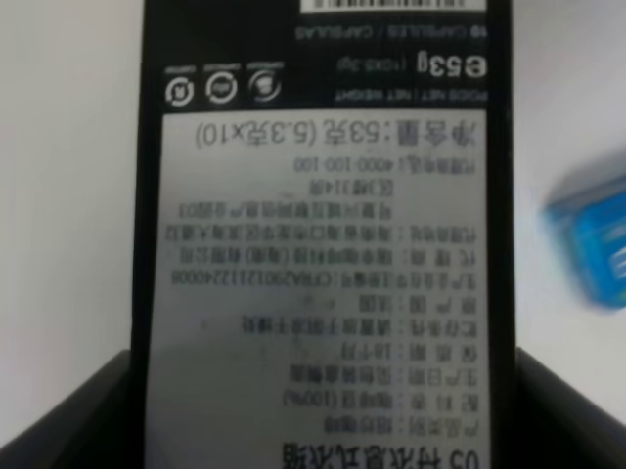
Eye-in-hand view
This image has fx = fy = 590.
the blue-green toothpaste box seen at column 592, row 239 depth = 0.297 metres.
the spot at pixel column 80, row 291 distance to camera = 0.328 metres.
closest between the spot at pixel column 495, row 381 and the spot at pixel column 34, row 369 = The spot at pixel column 495, row 381.
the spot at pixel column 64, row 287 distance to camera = 0.327 metres.
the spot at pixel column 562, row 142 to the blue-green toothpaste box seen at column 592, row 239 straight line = 0.059 metres.
